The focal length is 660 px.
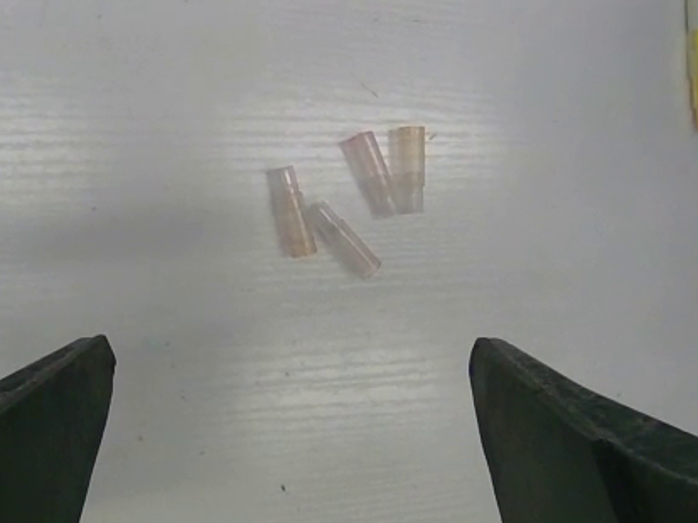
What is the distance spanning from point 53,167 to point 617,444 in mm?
190

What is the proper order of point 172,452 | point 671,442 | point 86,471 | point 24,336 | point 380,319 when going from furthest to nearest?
point 380,319
point 172,452
point 24,336
point 86,471
point 671,442

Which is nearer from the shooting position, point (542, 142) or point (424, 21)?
point (424, 21)

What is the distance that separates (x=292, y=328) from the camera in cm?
24.7

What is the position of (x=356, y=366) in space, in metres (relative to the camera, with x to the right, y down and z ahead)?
(0.003, 0.041, 0.258)

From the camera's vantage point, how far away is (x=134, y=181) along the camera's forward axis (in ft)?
0.727

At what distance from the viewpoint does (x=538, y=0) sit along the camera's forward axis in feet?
0.890

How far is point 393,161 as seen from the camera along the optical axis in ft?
0.837

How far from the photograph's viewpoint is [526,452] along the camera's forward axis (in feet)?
0.377

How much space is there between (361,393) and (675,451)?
0.182 metres

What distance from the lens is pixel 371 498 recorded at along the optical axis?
266mm

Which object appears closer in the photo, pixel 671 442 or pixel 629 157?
pixel 671 442

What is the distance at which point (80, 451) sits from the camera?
12.8 centimetres

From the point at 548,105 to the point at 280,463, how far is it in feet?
0.592

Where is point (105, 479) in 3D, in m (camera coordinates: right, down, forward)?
(-0.086, 0.077, 0.227)

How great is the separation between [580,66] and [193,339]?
194 mm

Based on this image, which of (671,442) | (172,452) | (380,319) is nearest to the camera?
(671,442)

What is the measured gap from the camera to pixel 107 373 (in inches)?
5.82

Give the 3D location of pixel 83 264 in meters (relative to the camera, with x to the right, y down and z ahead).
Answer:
(-0.090, 0.001, 0.218)

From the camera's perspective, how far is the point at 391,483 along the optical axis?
26.8cm

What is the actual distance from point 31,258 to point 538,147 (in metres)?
0.200

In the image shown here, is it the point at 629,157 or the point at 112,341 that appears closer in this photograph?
the point at 112,341

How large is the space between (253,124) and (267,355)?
0.084 metres
